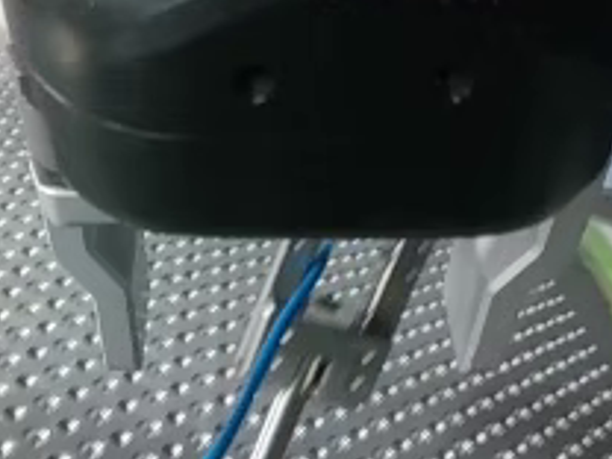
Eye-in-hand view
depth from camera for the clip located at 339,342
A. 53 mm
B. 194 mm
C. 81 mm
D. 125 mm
B.
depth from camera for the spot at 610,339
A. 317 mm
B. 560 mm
B.
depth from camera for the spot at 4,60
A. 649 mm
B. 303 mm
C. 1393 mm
A.
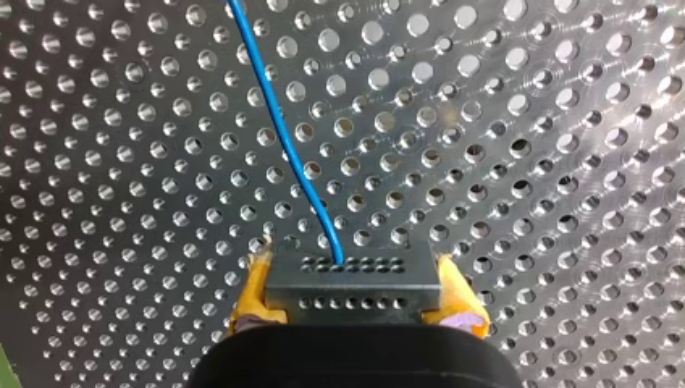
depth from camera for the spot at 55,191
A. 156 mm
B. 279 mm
B.
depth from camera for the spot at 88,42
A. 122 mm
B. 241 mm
B.
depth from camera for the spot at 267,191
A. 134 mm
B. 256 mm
B.
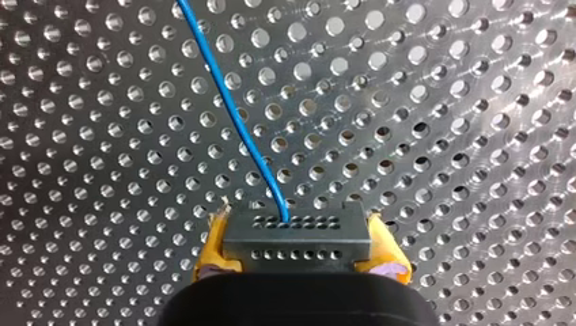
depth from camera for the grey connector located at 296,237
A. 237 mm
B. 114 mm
B.
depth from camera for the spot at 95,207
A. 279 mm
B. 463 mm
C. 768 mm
A.
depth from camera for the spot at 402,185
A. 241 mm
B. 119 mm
A.
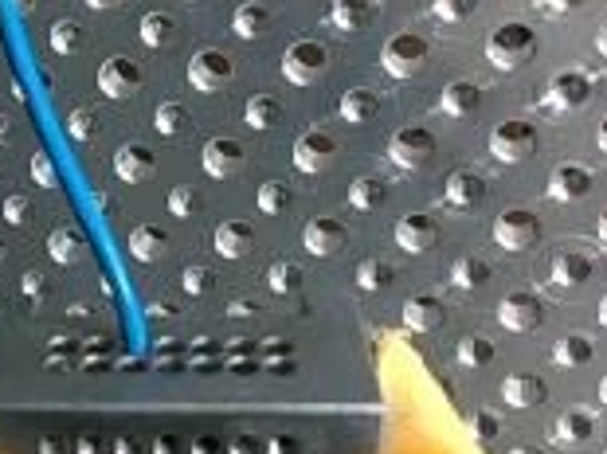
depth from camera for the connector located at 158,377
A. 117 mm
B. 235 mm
A.
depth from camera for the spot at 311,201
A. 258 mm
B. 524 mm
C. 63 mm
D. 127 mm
A.
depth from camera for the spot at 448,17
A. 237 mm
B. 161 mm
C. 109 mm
A.
